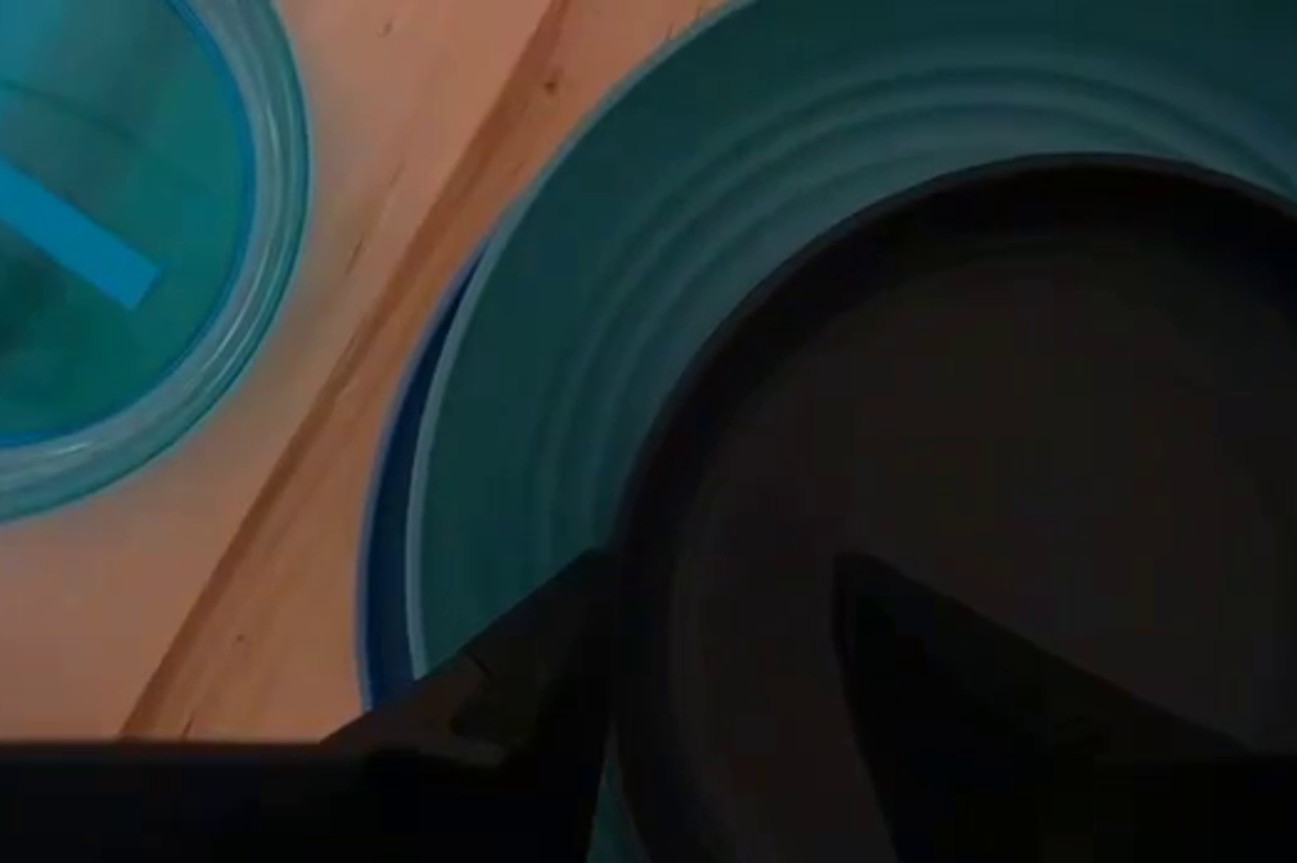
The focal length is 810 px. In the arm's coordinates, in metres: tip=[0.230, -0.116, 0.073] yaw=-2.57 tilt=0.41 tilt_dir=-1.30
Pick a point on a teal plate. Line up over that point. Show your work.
Teal plate: pixel (611, 298)
Where the gripper would land: (682, 561)
Error right in the image ≈ -0.014 m
Error up in the image ≈ 0.053 m
Image right, in the arm's axes = (cos(yaw), sin(yaw)) = (cos(-2.57), sin(-2.57)) = (-0.841, -0.541)
Image up, in the arm's axes = (-sin(yaw), cos(yaw)) = (0.541, -0.841)
Move = error right · image right + error up · image up = -0.014 · (-0.841, -0.541) + 0.053 · (0.541, -0.841) = (0.040, -0.037) m
Goal = tip + move = (0.230, -0.116) + (0.040, -0.037) = (0.270, -0.153) m
Length of the move = √(0.040² + (-0.037)²) = 0.054 m
Already lined up (within 0.02 m)? 0.054 ≥ 0.02, so no
